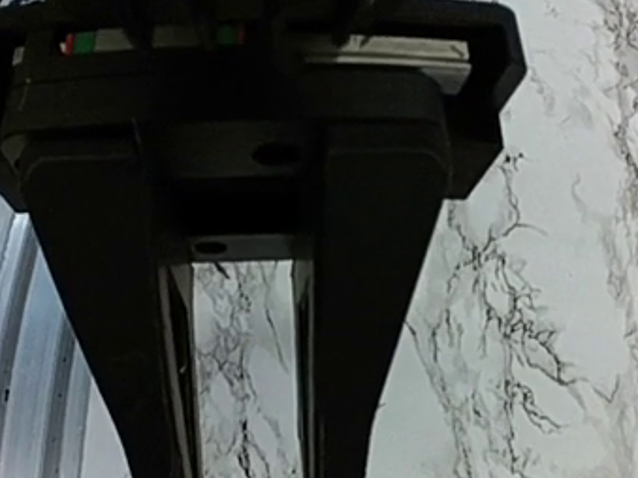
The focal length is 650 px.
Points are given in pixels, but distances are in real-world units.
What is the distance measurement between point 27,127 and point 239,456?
0.210m

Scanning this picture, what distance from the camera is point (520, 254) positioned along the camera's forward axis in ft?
1.122

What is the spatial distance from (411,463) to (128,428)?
20.8 centimetres

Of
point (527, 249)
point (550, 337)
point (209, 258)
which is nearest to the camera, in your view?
point (209, 258)

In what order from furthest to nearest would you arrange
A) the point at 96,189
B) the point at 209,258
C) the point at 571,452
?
the point at 571,452
the point at 209,258
the point at 96,189

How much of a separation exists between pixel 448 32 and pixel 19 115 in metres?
0.072

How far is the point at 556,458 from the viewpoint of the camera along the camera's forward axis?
0.284 m

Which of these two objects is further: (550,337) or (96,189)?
(550,337)

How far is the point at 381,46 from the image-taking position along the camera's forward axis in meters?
0.105

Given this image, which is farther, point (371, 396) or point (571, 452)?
point (571, 452)

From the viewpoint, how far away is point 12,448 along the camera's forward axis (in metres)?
0.256

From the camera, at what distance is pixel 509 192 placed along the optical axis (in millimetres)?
364

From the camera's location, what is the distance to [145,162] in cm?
9.3

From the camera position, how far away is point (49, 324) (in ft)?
0.947

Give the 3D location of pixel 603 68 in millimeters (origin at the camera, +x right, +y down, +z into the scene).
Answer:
(208, -131, 442)

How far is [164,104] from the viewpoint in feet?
0.307

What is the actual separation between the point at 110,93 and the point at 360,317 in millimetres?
51

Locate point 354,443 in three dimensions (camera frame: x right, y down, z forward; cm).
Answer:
(0.5, 3.1, 9.6)

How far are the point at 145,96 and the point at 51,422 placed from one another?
0.220 m

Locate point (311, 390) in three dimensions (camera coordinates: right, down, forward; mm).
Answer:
(-1, 23, 98)

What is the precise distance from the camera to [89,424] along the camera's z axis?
26.7 cm

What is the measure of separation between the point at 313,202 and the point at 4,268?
252mm
